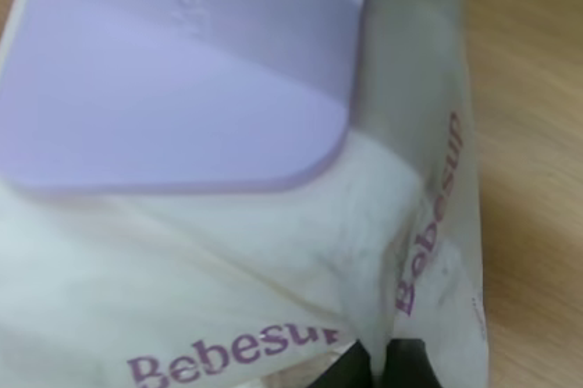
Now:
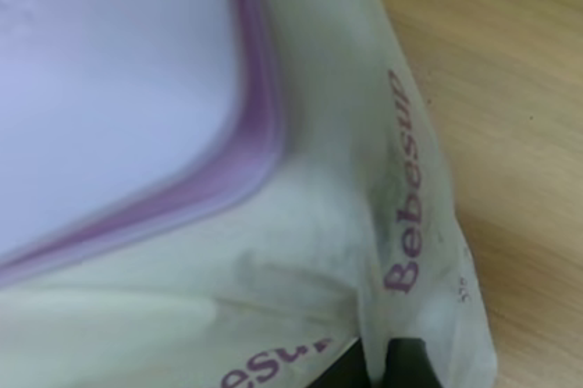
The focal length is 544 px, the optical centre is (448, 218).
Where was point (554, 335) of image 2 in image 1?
[567, 384]
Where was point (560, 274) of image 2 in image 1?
[574, 325]
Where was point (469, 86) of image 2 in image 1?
[493, 142]
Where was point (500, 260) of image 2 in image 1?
[518, 310]
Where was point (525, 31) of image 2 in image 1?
[546, 90]
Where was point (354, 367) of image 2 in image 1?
on the gripper
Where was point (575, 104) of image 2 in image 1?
out of view
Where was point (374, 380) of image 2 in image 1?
on the gripper
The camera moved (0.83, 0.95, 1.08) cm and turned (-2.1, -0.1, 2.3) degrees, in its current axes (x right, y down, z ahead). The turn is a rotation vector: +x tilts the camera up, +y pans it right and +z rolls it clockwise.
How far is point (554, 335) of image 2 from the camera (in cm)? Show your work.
In image 1: (567, 384)
Lens distortion: small
With the camera's turn undone = (567, 384) rotated by (2.1, 0.1, -2.3) degrees = (573, 358)
Shift in y = 358 − 335 = 23 px
Pixels from centre = 358 − 218 = 140 px
Depth = (focal length × move down − pixels from centre × move ahead) / shift = (544 × 0.95 − 140 × 1.08) / 23 = (516.8 − 151.2) / 23 = 365.6 / 23 = 15.9 cm
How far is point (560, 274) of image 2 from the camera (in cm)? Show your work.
In image 1: (574, 325)
Lens distortion: small
With the camera's turn undone = (574, 325) rotated by (2.1, 0.1, -2.3) degrees = (578, 299)
Shift in y = 299 − 274 = 25 px
Pixels from centre = 299 − 218 = 81 px
Depth = (focal length × move down − pixels from centre × move ahead) / shift = (544 × 0.95 − 81 × 1.08) / 25 = (516.8 − 87.48) / 25 = 429.32 / 25 = 17.2 cm
